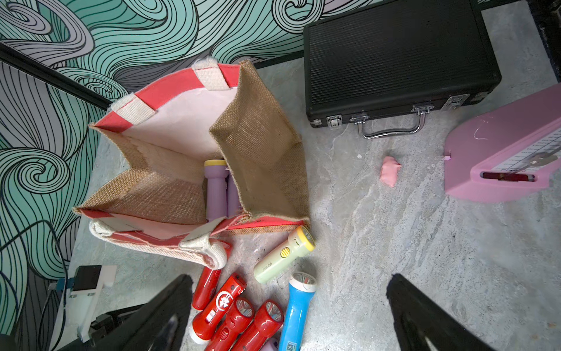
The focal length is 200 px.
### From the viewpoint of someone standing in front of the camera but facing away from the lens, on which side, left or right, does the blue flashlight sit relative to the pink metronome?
left

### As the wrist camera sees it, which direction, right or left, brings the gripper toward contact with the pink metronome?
right

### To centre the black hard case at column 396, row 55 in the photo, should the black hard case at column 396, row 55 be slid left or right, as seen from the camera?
left

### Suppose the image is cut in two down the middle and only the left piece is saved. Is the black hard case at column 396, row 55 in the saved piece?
no

